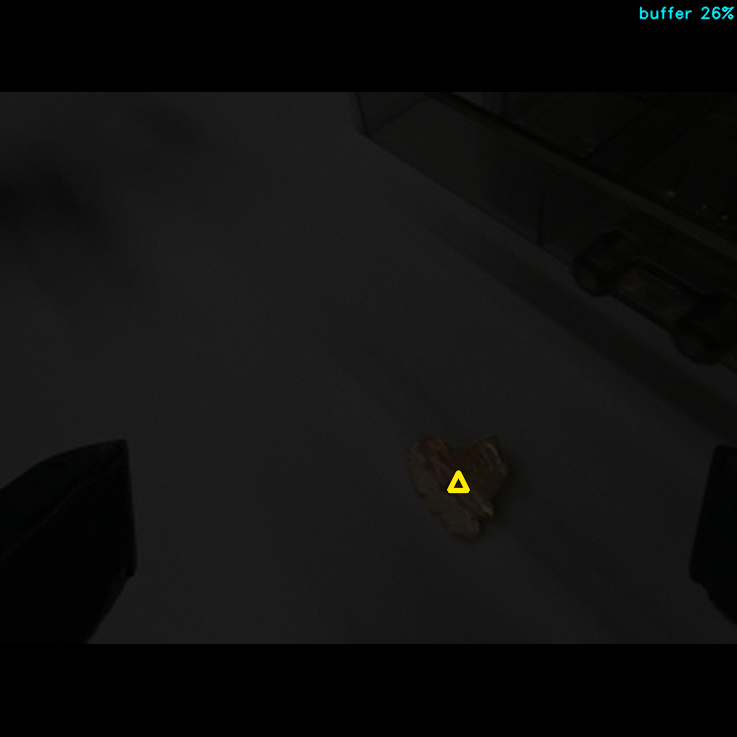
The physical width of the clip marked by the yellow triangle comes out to 1.1 inches.
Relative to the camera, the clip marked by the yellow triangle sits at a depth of 7.4 inches.
